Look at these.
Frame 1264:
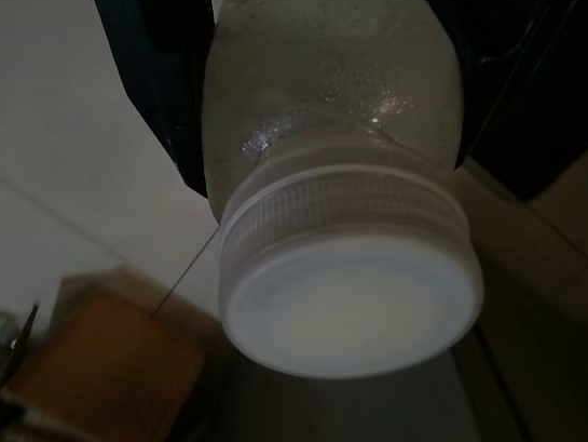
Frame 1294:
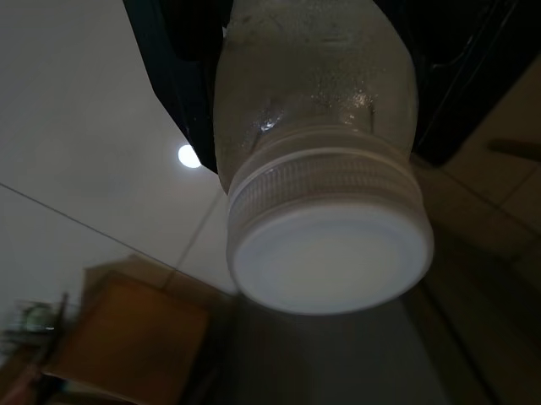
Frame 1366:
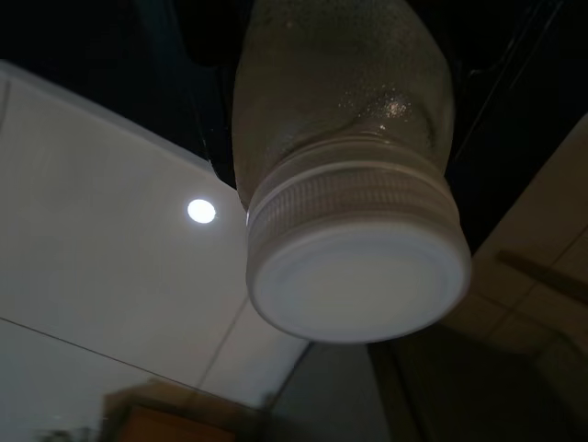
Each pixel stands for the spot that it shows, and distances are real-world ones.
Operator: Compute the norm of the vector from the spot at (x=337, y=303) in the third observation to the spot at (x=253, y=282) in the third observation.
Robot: 17 millimeters
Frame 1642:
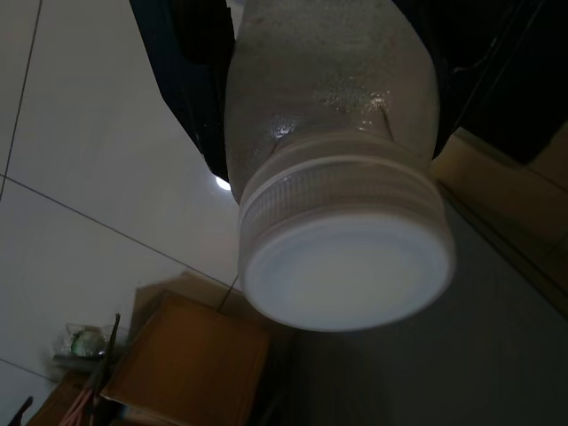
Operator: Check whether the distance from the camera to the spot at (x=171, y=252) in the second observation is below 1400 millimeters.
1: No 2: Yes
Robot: 2
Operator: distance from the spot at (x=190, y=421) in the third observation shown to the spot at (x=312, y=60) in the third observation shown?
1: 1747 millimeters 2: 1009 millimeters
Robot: 2
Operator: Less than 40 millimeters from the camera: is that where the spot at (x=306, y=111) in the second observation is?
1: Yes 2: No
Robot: 2
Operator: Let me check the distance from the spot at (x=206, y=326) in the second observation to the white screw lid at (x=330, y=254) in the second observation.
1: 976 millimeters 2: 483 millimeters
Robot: 1
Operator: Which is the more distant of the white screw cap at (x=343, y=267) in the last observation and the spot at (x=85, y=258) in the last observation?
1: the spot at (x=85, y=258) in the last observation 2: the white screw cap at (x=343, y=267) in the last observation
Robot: 1
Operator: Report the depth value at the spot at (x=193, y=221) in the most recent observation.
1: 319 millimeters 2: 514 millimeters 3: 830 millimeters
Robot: 3
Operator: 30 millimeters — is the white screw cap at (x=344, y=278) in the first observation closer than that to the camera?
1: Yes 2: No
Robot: 2
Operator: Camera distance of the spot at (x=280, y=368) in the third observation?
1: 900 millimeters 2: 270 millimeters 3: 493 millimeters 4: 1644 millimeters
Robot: 1
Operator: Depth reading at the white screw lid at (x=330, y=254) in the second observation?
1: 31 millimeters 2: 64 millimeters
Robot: 2
